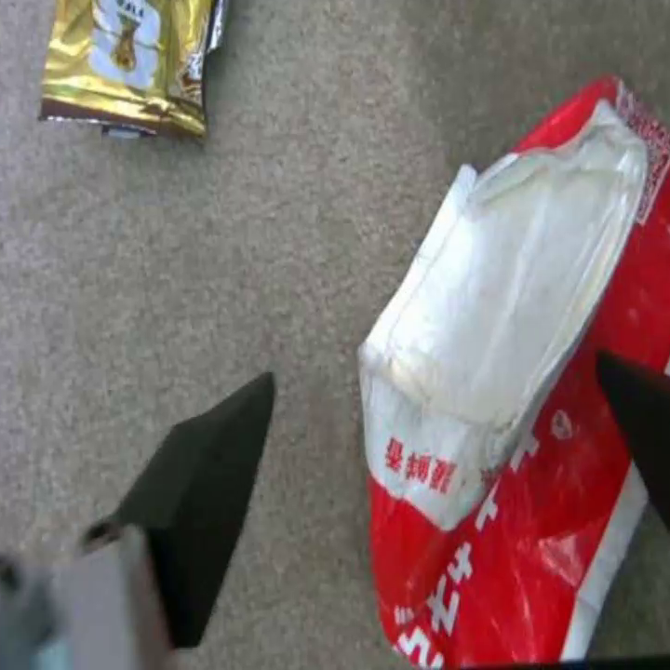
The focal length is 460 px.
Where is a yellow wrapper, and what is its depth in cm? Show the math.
Location: (123, 66)
Edge pixels: (47, 60), (202, 67)
Size in pixels = sqrt((202 - 47)^2 + (67 - 60)^2) = 155 px
Actual size: about 5.4 cm
Distance = focal length * actual size / size in pixels = 460 * 5.4 / 155 = 16.0 cm
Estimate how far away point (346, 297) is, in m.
0.17
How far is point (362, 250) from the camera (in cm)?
16.8
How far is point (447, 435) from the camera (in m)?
0.14
